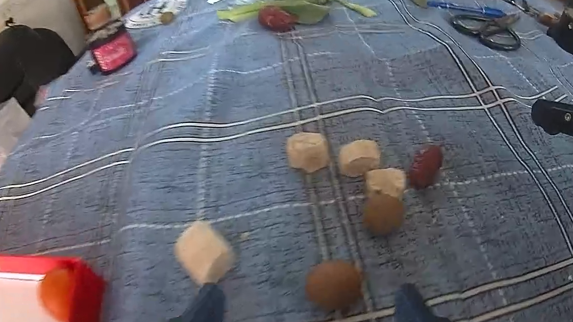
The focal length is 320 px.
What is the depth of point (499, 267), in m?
0.146
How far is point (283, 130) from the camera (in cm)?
21.7
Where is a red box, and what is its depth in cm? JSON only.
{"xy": [83, 284], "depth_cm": 13.6}
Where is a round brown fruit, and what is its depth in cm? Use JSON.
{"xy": [333, 284], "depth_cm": 13.5}
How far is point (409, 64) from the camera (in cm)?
25.5
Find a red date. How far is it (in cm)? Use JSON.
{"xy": [425, 165], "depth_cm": 17.7}
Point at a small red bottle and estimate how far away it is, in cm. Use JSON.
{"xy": [111, 52], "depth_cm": 29.9}
